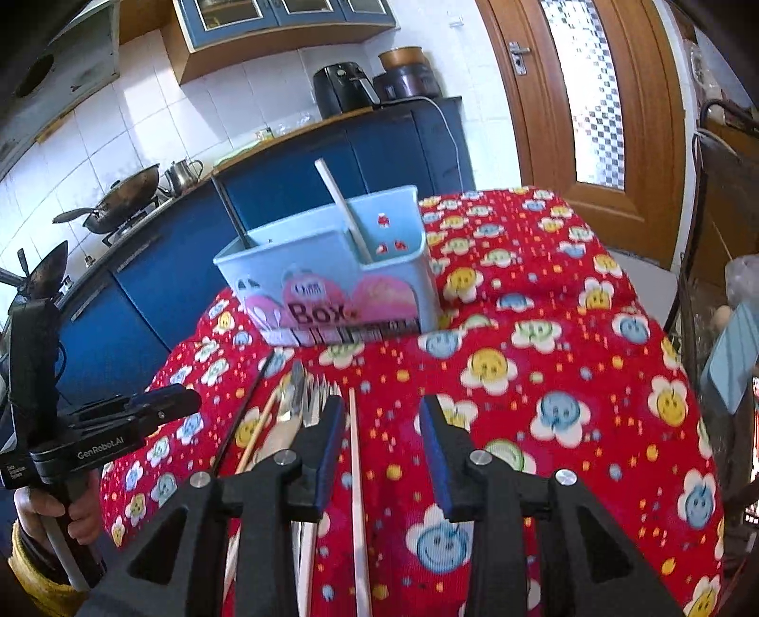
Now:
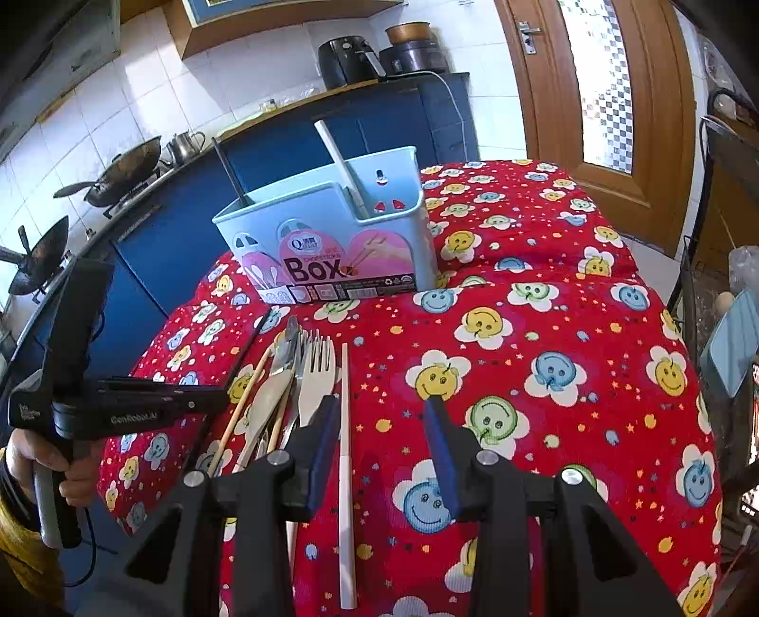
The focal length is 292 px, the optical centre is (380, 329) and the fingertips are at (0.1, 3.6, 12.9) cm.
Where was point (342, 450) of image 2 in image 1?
[355, 497]
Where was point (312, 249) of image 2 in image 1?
[316, 295]
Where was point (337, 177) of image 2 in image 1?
[339, 220]
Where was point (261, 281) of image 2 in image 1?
[263, 322]
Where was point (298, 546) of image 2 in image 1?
[314, 586]
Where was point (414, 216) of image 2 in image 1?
[418, 260]
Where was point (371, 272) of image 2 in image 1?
[375, 316]
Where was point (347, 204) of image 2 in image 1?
[350, 248]
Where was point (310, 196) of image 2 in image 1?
[312, 242]
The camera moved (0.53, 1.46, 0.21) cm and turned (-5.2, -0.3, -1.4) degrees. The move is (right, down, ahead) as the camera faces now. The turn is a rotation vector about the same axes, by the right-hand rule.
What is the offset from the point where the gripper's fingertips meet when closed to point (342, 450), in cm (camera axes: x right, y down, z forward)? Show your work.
Same point in image 1: (355, 497)
Lens distortion: too large to triangulate
Estimated depth ≈ 15.5 cm
Right of the camera ≈ -2.1 cm
Down from the camera ≈ 6.9 cm
From the fingertips = (right, down, depth) − fingertips = (-2.1, 6.9, 15.5) − (0.1, 3.6, 12.9) = (-2.2, 3.3, 2.6) cm
Between the fingers? no
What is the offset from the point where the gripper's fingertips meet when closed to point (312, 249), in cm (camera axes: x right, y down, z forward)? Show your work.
Same point in image 1: (316, 295)
Lens distortion: too large to triangulate
Estimated depth ≈ 22.5 cm
Right of the camera ≈ -5.5 cm
Down from the camera ≈ -6.5 cm
From the fingertips = (right, down, depth) − fingertips = (-5.5, -6.5, 22.5) − (0.1, 3.6, 12.9) = (-5.6, -10.1, 9.6) cm
Between the fingers? no
